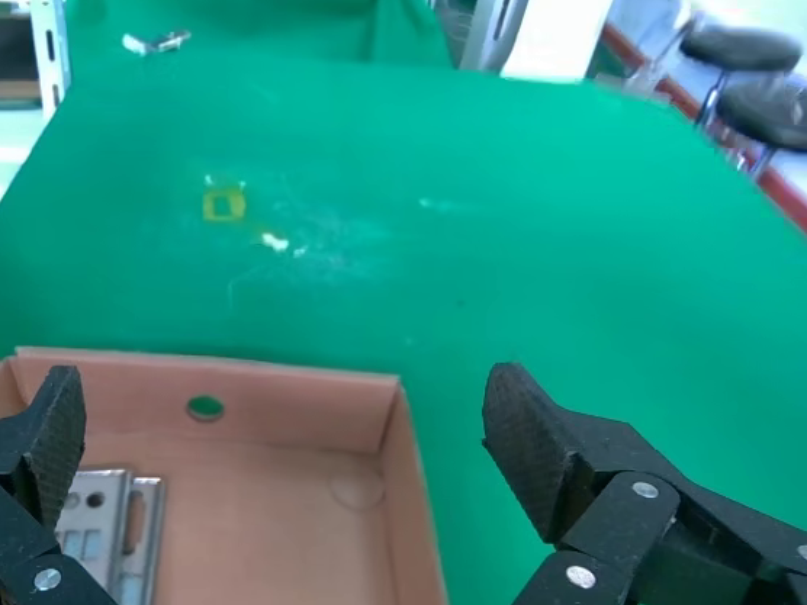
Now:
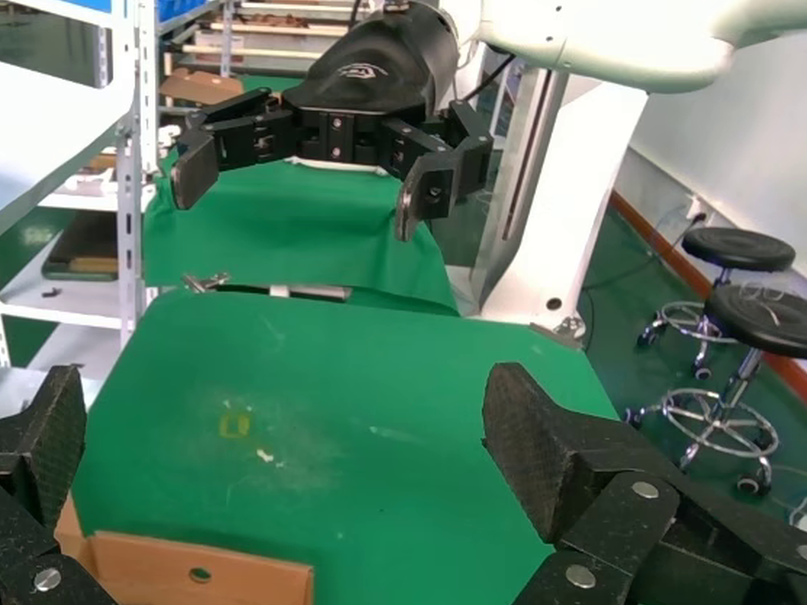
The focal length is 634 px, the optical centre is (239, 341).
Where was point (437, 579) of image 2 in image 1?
[563, 390]
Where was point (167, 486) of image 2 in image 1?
[134, 289]
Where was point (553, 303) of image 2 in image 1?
hidden
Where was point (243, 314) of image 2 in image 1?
[214, 73]
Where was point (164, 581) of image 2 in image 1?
[146, 422]
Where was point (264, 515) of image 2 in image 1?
[290, 319]
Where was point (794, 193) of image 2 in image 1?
out of view
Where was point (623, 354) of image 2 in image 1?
hidden
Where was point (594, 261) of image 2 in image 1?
hidden
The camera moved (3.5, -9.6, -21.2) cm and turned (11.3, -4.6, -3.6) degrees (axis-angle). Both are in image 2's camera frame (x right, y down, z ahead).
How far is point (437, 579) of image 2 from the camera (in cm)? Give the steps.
Same point in image 1: (563, 390)
Lens distortion: small
Without the rotation = (563, 390) rotated by (-11.3, 4.6, 3.6) degrees = (637, 549)
Disparity in x = 637 − 437 = 200 px
Pixels from centre = 637 − 239 = 398 px
Depth = (focal length × move right − pixels from centre × move ahead) ÷ disparity = (634 × 3.5 − 398 × (-21.2)) ÷ 200 = (2219 − (-8437.6)) ÷ 200 = 10656.6 ÷ 200 = 53.3 cm
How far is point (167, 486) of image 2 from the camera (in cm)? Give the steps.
Same point in image 1: (134, 289)
Lens distortion: small
Without the rotation = (134, 289) rotated by (-11.3, 4.6, 3.6) degrees = (185, 409)
Disparity in y = 409 − 486 = -77 px
Pixels from centre = 409 − 341 = 68 px
Depth = (focal length × move down − pixels from centre × move ahead) ÷ disparity = (634 × (-9.6) − 68 × (-21.2)) ÷ (-77) = (-6086.4 − (-1441.6)) ÷ (-77) = -4644.8 ÷ (-77) = 60.3 cm
